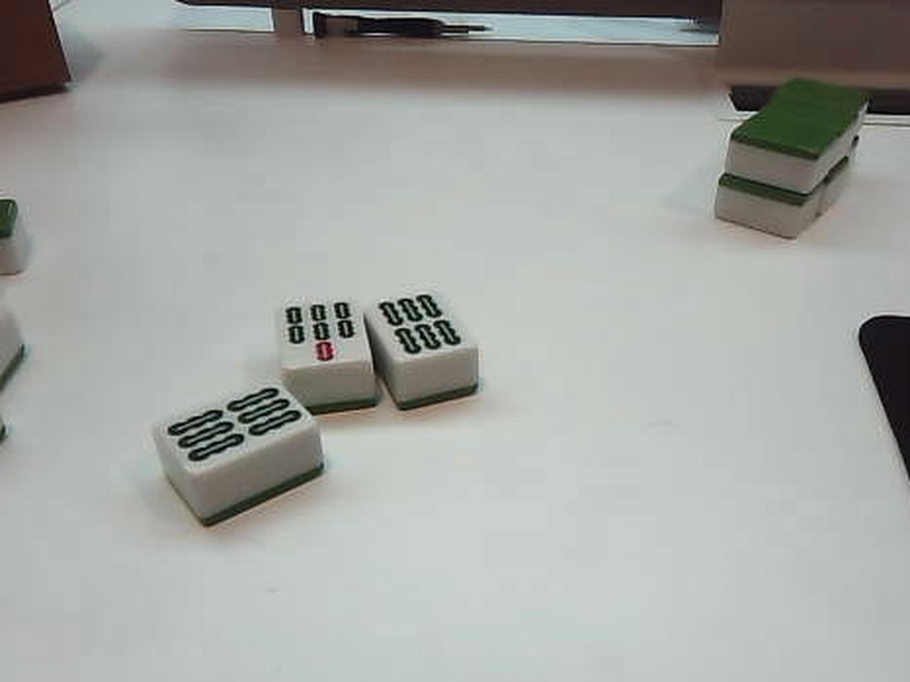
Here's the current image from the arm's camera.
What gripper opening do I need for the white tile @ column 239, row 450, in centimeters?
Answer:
The width across the white tile @ column 239, row 450 works out to 4.8 cm.
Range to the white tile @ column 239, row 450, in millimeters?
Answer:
From the lens, the white tile @ column 239, row 450 is about 280 mm away.
